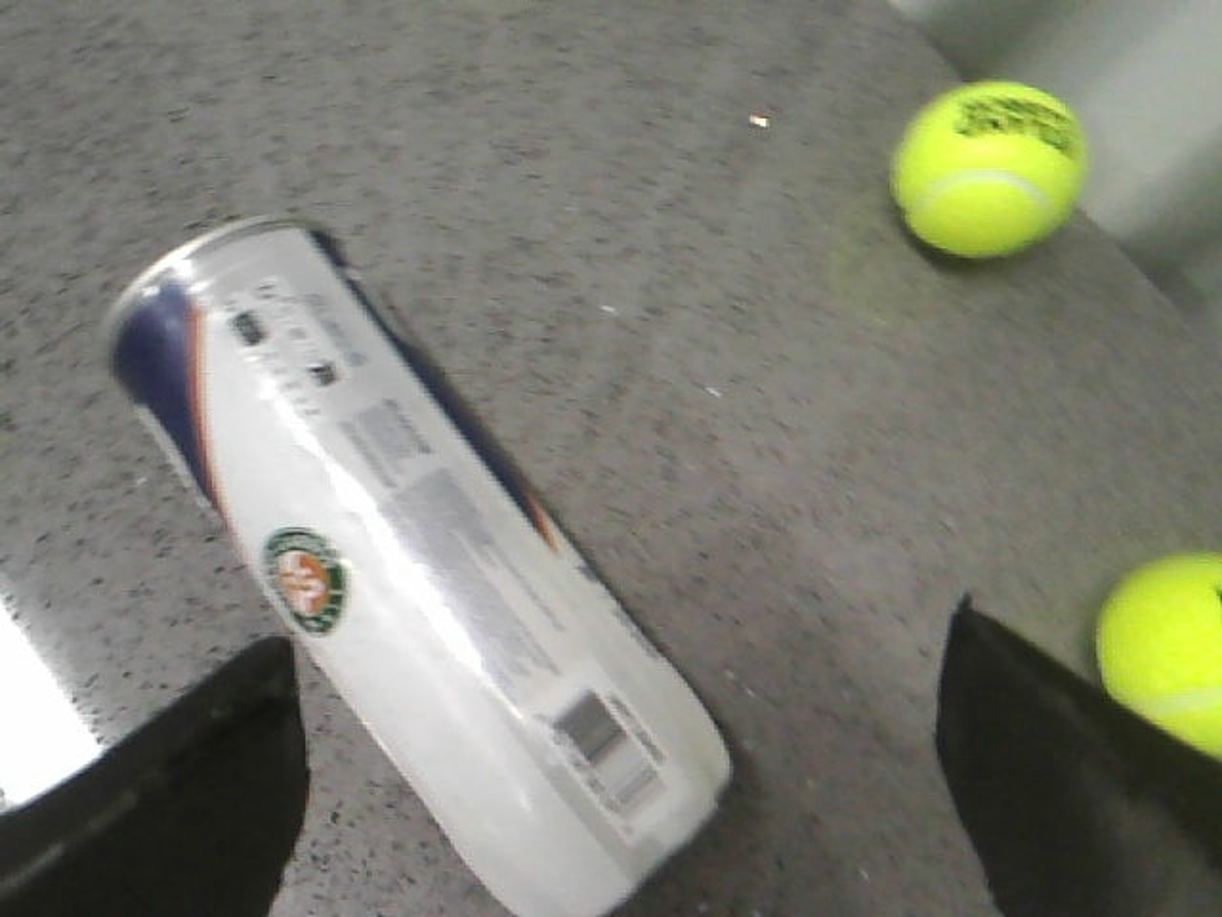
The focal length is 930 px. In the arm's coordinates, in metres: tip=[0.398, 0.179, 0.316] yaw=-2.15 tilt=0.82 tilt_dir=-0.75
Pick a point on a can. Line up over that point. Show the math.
Can: pixel (554, 744)
Going straight down, the gripper lands at: (533, 789)
Offset right in the picture ≈ 0.004 m
Offset up in the picture ≈ 0.010 m
Picture right, in the arm's axes = (cos(yaw), sin(yaw)) = (cos(-2.15), sin(-2.15)) = (-0.547, -0.837)
Picture up, in the arm's axes = (-sin(yaw), cos(yaw)) = (0.837, -0.547)
Move = offset right × picture right + offset up × picture up = 0.004 × (-0.547, -0.837) + 0.010 × (0.837, -0.547) = (0.006, -0.009) m
Goal = tip + move = (0.398, 0.179) + (0.006, -0.009) = (0.404, 0.170) m
Length of the move = √(0.006² + (-0.009)²) = 0.011 m
Already lined up (within 0.02 m)? 0.011 < 0.02, so yes
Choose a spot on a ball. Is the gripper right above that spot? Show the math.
Ball: pixel (990, 161)
Going straight down, the gripper lands at: (533, 789)
Offset right in the picture ≈ 0.158 m
Offset up in the picture ≈ 0.207 m
Picture right, in the arm's axes = (cos(yaw), sin(yaw)) = (cos(-2.15), sin(-2.15)) = (-0.547, -0.837)
Picture up, in the arm's axes = (-sin(yaw), cos(yaw)) = (0.837, -0.547)
Move = offset right × picture right + offset up × picture up = 0.158 × (-0.547, -0.837) + 0.207 × (0.837, -0.547) = (0.087, -0.245) m
Goal = tip + move = (0.398, 0.179) + (0.087, -0.245) = (0.485, -0.066) m
Length of the move = √(0.087² + (-0.245)²) = 0.260 m
Lined up (within 0.02 m)? 0.260 ≥ 0.02, so no
